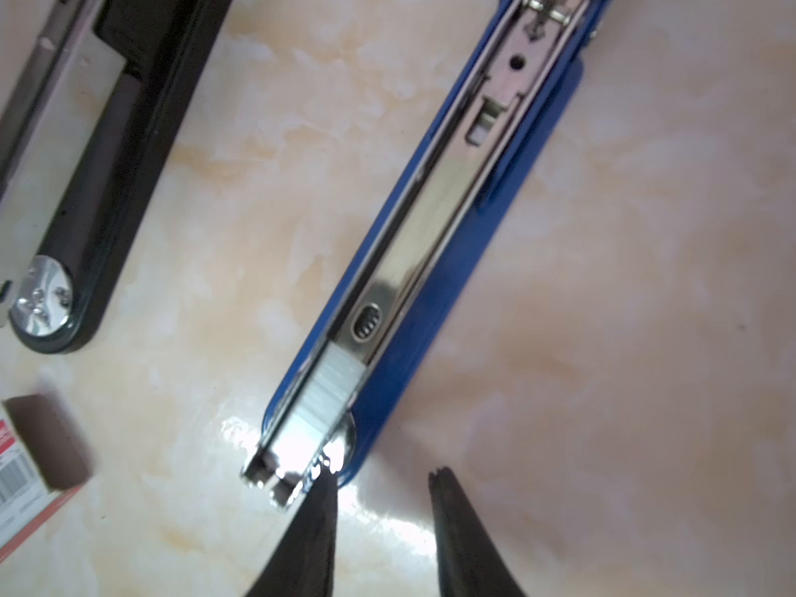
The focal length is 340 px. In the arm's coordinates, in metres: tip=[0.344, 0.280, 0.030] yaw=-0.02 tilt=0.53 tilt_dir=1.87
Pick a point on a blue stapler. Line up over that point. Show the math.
Blue stapler: pixel (392, 300)
Spot straight below the gripper: (391, 456)
Offset right in the image ≈ 0.005 m
Offset up in the image ≈ 0.048 m
Image right, in the arm's axes = (cos(yaw), sin(yaw)) = (cos(-0.02), sin(-0.02)) = (1.000, -0.020)
Image up, in the arm's axes = (-sin(yaw), cos(yaw)) = (0.020, 1.000)
Move = offset right × image right + offset up × image up = 0.005 × (1.000, -0.020) + 0.048 × (0.020, 1.000) = (0.006, 0.048) m
New position = tip + move = (0.344, 0.280) + (0.006, 0.048) = (0.350, 0.328) m
Length of the move = √(0.006² + 0.048²) = 0.048 m
Lined up before the move (within 0.02 m)? 0.048 ≥ 0.02, so no
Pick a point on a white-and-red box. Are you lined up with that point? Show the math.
White-and-red box: pixel (17, 471)
Spot straight below the gripper: (391, 456)
Offset right in the image ≈ -0.140 m
Offset up in the image ≈ -0.009 m
Image right, in the arm's axes = (cos(yaw), sin(yaw)) = (cos(-0.02), sin(-0.02)) = (1.000, -0.020)
Image up, in the arm's axes = (-sin(yaw), cos(yaw)) = (0.020, 1.000)
Move = offset right × image right + offset up × image up = -0.140 × (1.000, -0.020) + (-0.009) × (0.020, 1.000) = (-0.140, -0.006) m
New position = tip + move = (0.344, 0.280) + (-0.140, -0.006) = (0.204, 0.274) m
Length of the move = √((-0.140)² + (-0.006)²) = 0.140 m
Lined up (within 0.02 m)? 0.140 ≥ 0.02, so no
